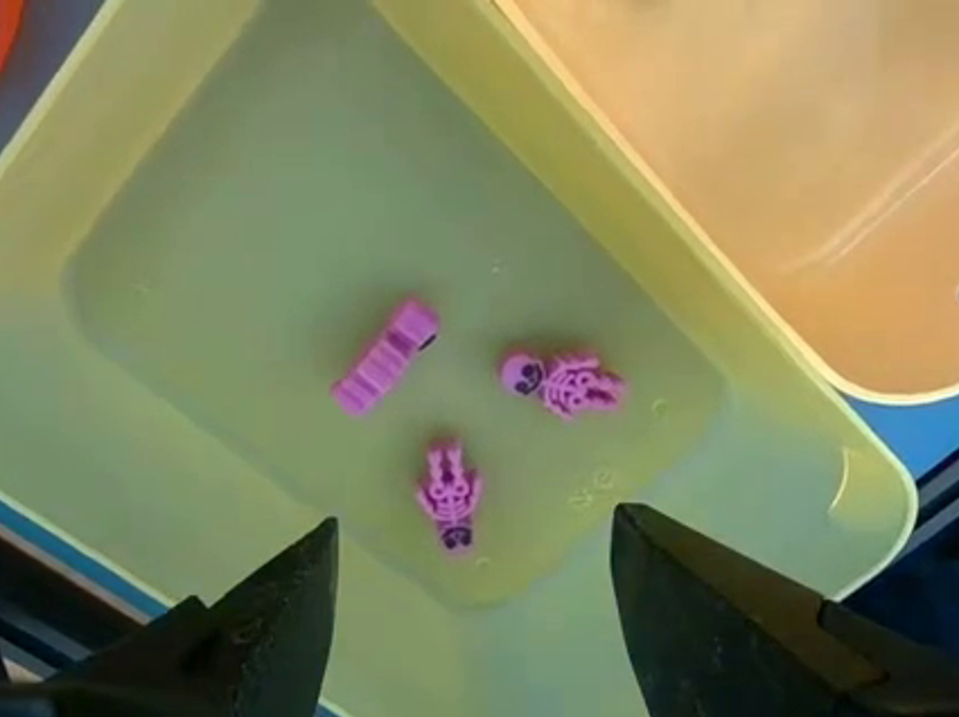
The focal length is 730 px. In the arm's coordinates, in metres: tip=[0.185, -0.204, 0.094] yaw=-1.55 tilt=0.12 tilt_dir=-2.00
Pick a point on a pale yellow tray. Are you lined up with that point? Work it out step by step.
Pale yellow tray: pixel (1, 294)
Where the gripper would land: (393, 357)
Offset right in the image ≈ -0.091 m
Offset up in the image ≈ 0.021 m
Image right, in the arm's axes = (cos(yaw), sin(yaw)) = (cos(-1.55), sin(-1.55)) = (0.021, -1.000)
Image up, in the arm's axes = (-sin(yaw), cos(yaw)) = (1.000, 0.021)
Move = offset right × image right + offset up × image up = -0.091 × (0.021, -1.000) + 0.021 × (1.000, 0.021) = (0.019, 0.091) m
Target = tip + move = (0.185, -0.204) + (0.019, 0.091) = (0.204, -0.113) m
Length of the move = √(0.019² + 0.091²) = 0.093 m
Lined up (within 0.02 m)? 0.093 ≥ 0.02, so no
